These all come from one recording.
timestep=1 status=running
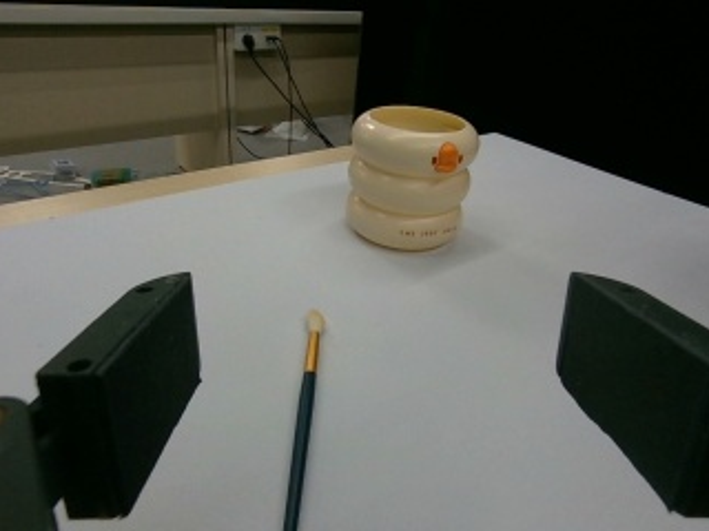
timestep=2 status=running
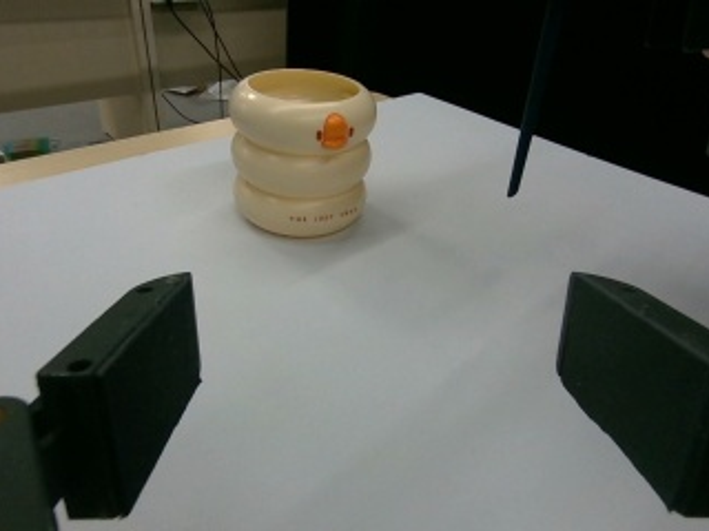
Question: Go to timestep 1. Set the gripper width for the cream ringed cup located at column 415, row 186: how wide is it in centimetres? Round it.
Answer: 10

